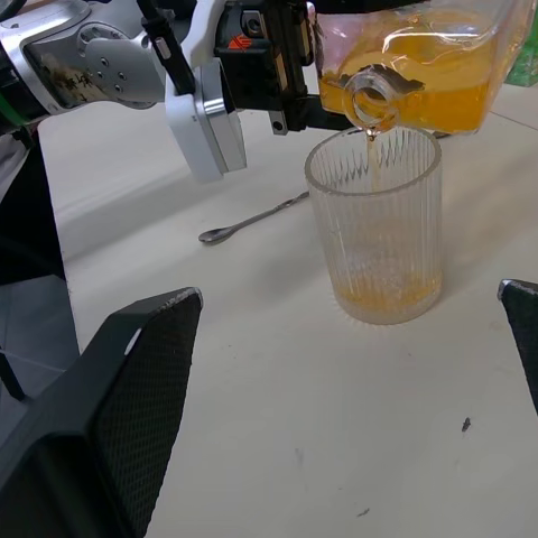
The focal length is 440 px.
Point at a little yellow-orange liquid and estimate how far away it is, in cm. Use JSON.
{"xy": [445, 70], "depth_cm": 19.3}
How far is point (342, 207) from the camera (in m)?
0.198
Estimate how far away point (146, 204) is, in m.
0.399
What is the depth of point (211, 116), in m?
0.195
